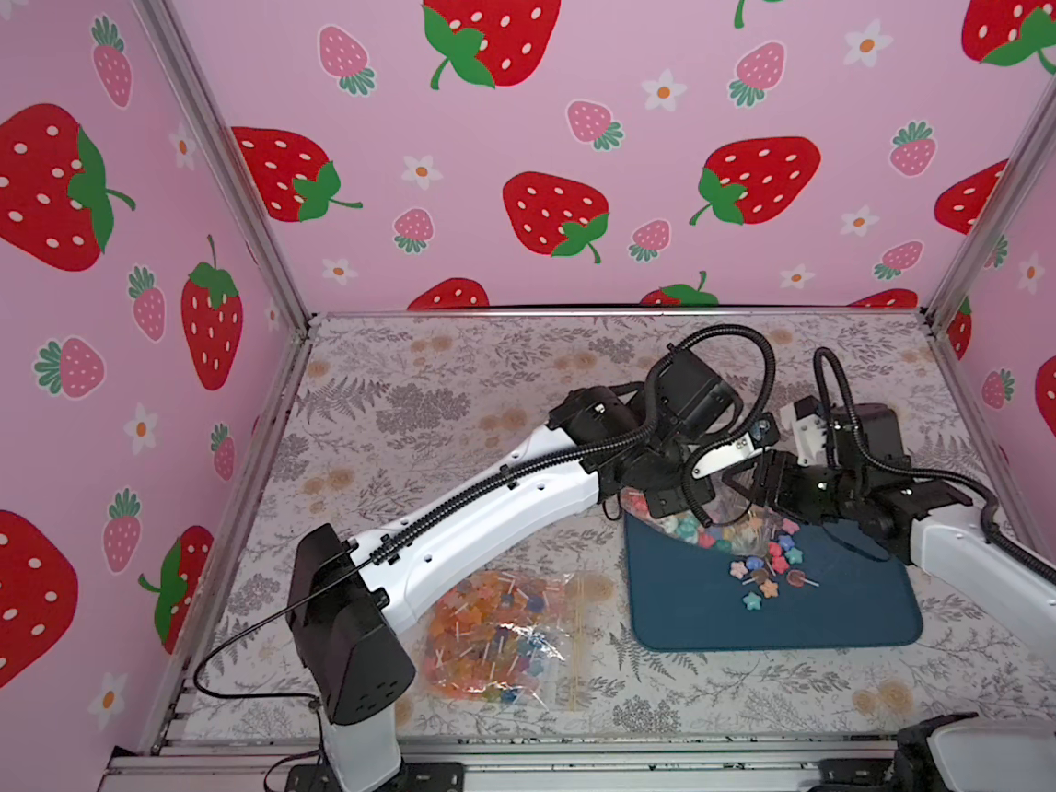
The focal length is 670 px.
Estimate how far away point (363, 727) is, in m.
0.553
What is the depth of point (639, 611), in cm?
88.8
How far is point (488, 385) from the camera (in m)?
1.146
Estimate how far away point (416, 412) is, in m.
1.110
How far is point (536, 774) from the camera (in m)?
0.787
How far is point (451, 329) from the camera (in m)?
1.230
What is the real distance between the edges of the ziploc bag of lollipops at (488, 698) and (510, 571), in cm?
15.4
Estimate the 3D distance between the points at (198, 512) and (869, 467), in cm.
94.9
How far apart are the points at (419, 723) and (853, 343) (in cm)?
92.6
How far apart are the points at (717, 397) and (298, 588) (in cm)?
36.0
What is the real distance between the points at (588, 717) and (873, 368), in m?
0.745
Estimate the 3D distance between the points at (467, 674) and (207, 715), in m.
0.317
